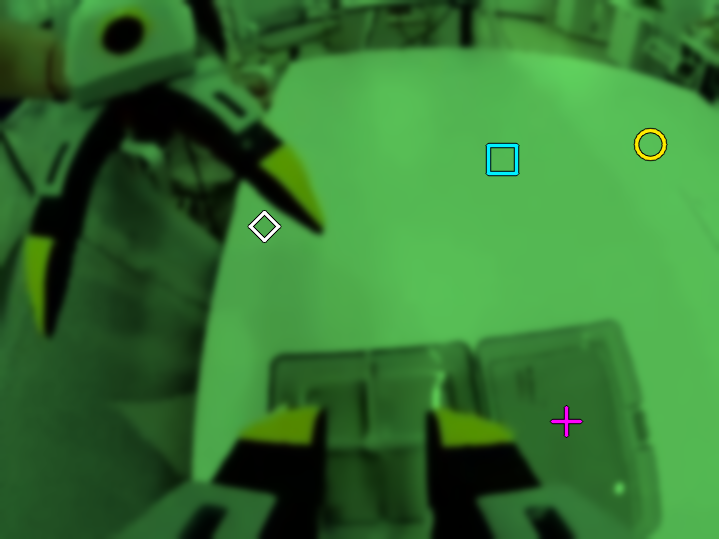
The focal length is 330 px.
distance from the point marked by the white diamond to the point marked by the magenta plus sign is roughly 305 millimetres
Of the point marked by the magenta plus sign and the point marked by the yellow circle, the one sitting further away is the point marked by the yellow circle.
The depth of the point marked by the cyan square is 339 millimetres.
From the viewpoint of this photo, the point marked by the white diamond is 320 millimetres away.
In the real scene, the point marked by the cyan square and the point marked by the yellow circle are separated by 303 millimetres, point to point.
